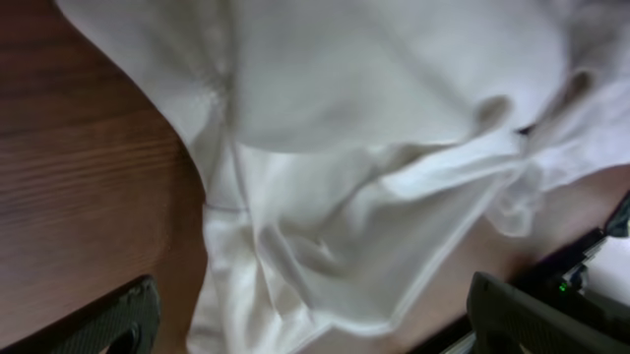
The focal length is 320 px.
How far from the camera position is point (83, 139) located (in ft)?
0.322

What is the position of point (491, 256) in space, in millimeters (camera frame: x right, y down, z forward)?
(186, 83, 338)

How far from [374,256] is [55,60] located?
0.144m

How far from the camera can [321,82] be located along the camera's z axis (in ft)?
0.354

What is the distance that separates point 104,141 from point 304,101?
66 mm

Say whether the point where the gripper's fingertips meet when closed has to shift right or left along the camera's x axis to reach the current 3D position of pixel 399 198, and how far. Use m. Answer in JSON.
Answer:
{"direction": "right", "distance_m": 0.042}

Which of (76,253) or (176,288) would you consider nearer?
(76,253)

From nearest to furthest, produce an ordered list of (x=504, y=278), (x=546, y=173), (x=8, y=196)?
1. (x=8, y=196)
2. (x=546, y=173)
3. (x=504, y=278)

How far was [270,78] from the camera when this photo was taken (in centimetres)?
10.3

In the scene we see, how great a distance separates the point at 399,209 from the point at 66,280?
0.143 meters

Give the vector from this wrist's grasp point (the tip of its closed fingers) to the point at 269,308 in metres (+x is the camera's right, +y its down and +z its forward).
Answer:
(-0.024, 0.035, 0.074)

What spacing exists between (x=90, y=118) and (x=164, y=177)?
0.030 metres

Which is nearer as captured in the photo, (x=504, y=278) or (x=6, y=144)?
(x=6, y=144)

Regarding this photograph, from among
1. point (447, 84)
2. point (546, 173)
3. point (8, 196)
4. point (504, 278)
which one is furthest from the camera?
point (504, 278)

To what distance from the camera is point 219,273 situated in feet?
0.475

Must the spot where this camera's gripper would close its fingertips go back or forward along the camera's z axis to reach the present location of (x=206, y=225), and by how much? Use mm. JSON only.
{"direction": "forward", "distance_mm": 34}

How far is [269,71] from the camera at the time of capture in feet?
0.336

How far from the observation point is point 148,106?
0.337 feet

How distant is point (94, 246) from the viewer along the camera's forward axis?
0.381ft

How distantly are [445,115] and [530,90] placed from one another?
53 mm

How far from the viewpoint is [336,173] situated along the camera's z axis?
5.56 inches

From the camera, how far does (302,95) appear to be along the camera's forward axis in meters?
0.108

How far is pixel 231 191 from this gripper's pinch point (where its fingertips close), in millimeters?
52

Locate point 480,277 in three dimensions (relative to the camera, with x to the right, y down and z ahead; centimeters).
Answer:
(4.6, 2.8, 9.0)

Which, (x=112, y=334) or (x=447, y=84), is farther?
(x=447, y=84)

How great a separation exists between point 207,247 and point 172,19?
88mm

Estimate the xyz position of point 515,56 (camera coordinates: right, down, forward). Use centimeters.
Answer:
(8.6, -5.3, 13.7)
